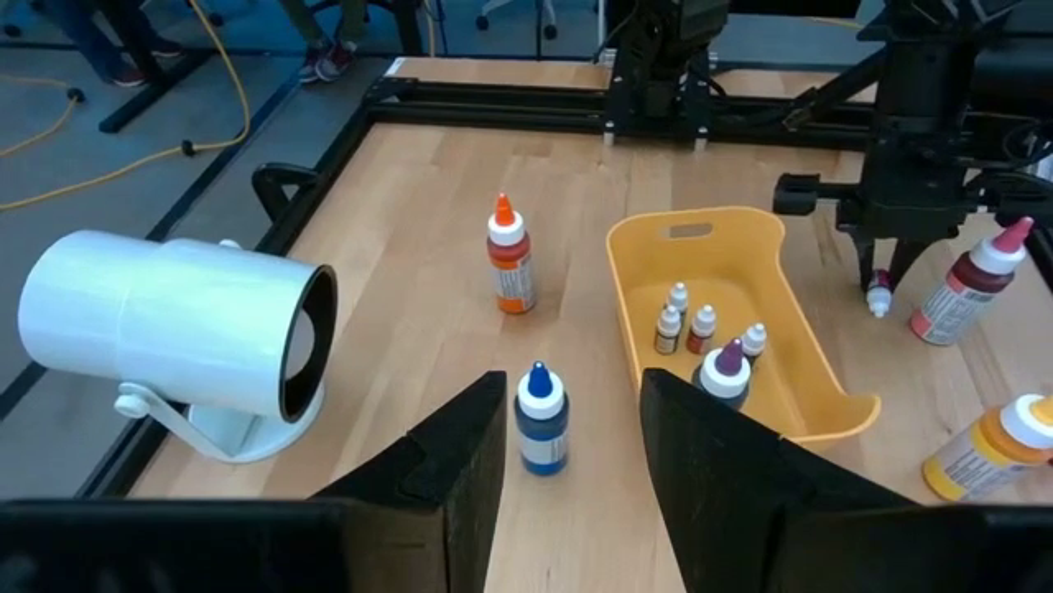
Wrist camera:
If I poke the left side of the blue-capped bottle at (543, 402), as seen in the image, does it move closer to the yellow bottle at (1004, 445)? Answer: yes
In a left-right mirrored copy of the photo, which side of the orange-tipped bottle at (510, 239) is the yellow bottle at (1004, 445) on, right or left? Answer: left
